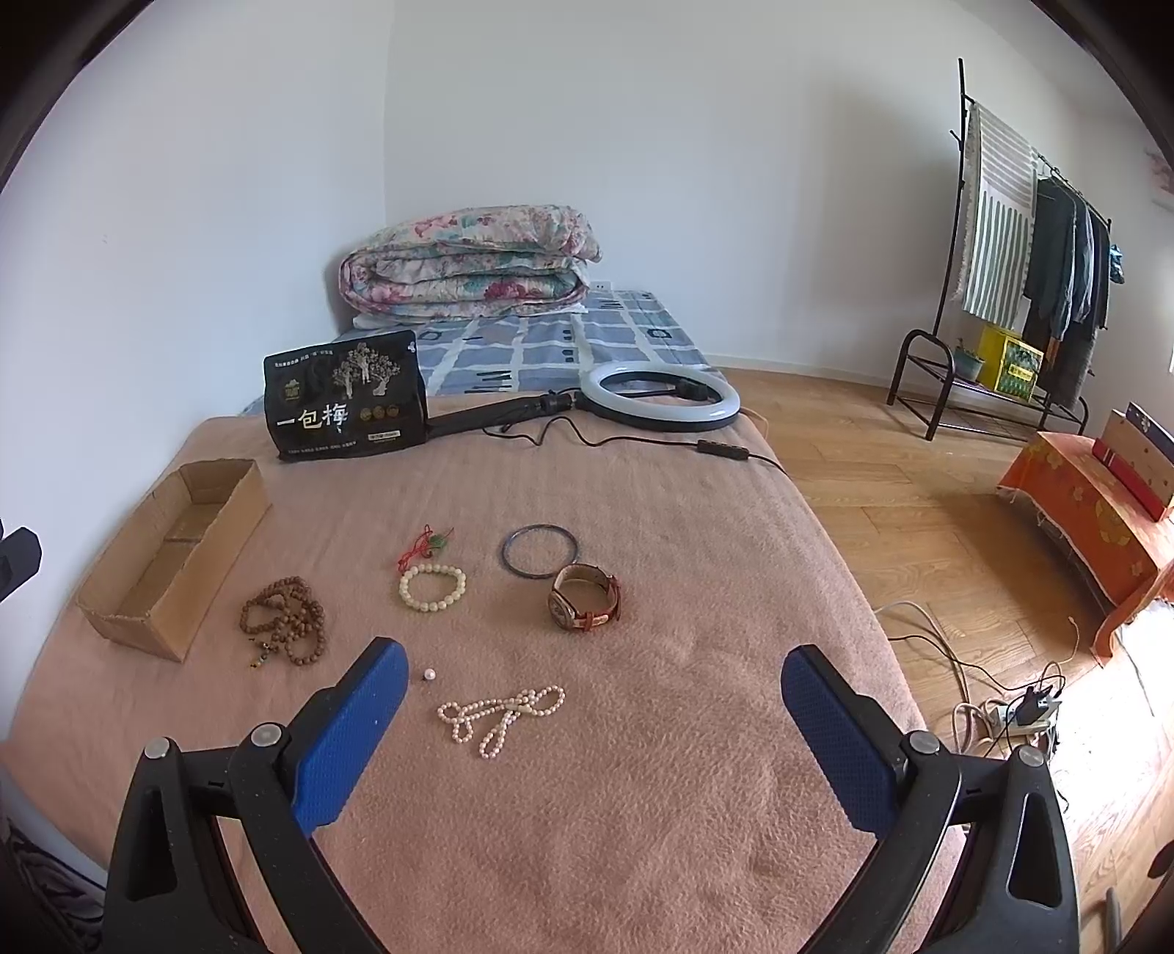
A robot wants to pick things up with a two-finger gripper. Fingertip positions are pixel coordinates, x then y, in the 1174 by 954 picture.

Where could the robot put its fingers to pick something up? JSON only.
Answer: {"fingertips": [[536, 600], [631, 602]]}

